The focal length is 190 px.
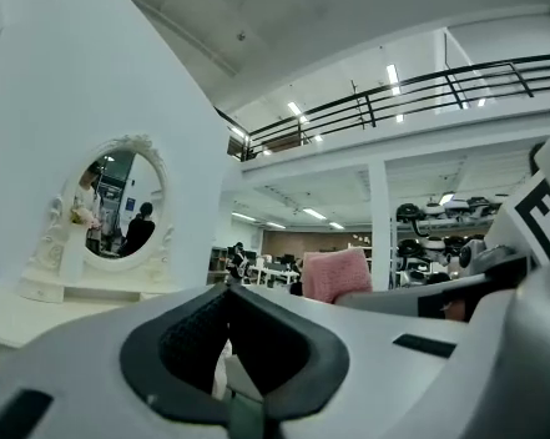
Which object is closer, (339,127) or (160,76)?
(160,76)

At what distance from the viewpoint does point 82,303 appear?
480 millimetres

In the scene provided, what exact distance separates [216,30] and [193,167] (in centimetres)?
396.3

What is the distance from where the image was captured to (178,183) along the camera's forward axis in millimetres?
981

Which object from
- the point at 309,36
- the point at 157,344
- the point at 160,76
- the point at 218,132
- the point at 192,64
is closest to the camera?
the point at 157,344

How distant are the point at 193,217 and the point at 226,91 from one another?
4.611 meters

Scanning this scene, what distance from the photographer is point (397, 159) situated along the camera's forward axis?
209.0 centimetres

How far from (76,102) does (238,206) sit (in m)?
4.067

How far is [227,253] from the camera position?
3980 mm

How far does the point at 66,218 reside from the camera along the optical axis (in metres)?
0.474

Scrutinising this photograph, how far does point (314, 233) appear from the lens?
5.380 metres

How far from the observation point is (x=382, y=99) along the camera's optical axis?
236.1cm

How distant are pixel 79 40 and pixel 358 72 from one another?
4.542m

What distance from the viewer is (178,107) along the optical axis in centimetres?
94.6

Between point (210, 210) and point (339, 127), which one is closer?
point (210, 210)

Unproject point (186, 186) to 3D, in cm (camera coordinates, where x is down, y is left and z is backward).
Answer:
(-19.3, 52.5, -102.5)

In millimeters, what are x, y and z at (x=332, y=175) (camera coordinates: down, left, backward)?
(-665, -905, -2917)

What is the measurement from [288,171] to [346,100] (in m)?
1.493

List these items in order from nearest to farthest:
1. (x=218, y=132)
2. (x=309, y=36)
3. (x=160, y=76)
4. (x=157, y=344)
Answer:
(x=157, y=344) → (x=160, y=76) → (x=218, y=132) → (x=309, y=36)

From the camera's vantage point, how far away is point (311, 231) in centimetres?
528.5

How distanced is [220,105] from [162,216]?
4.716m

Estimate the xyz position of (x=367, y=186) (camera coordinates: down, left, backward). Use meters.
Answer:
(-0.550, -1.675, -3.349)
